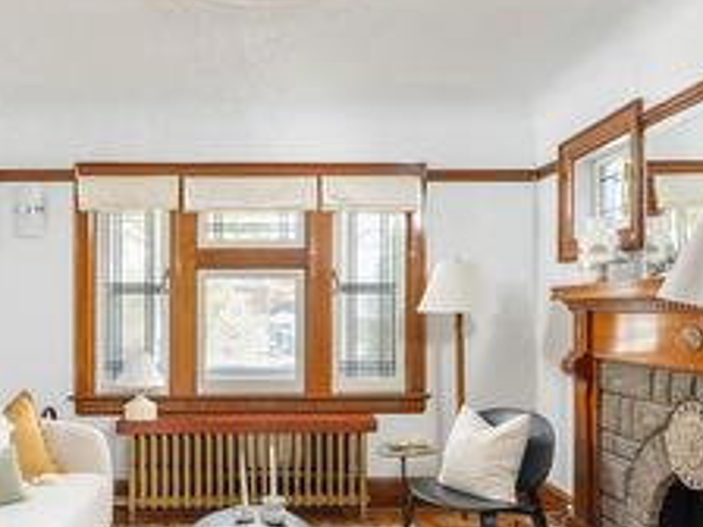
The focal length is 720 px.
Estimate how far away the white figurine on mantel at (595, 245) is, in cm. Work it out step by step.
Edges: (597, 218), (597, 279)
Physical span ≈ 28.6 cm
Apparent span = 279 - 218 = 61 px
Depth = focal length * physical span / apparent span = 720 * 28.6 / 61 = 337.6 cm
